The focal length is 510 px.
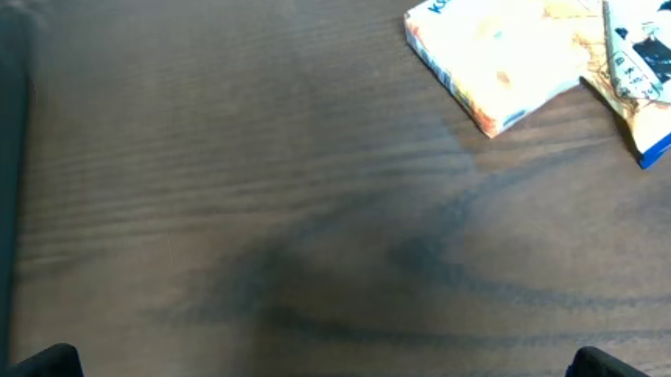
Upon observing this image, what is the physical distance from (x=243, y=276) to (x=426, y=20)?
0.151m

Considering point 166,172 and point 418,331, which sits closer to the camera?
point 418,331

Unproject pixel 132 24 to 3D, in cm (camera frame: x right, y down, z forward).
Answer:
(-12.4, -10.1, 30.5)

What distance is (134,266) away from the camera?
246 millimetres

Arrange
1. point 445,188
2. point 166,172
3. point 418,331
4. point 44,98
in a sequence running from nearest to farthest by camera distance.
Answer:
point 418,331, point 445,188, point 166,172, point 44,98

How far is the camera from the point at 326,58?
27.6cm

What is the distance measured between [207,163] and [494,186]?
0.144m

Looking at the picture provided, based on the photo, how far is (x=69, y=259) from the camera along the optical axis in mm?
252

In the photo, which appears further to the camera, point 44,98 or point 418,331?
point 44,98

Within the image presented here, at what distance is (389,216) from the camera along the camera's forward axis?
23.8cm

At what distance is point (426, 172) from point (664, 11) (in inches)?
4.78

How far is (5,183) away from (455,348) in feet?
0.795

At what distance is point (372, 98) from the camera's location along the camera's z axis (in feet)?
0.863

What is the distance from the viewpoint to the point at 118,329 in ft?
0.772

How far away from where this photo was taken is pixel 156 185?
26.1cm

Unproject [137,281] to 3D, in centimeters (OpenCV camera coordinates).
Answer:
(-9.7, 4.6, 24.3)

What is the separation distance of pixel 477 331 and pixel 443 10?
151 millimetres

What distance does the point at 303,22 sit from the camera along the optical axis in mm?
287

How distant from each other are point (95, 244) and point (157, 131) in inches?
2.69

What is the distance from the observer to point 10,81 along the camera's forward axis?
28.4cm

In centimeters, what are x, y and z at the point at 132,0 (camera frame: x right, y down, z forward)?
(-12.7, -11.8, 31.2)

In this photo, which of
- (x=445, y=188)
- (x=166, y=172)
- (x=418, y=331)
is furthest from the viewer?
(x=166, y=172)

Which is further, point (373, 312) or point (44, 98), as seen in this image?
point (44, 98)
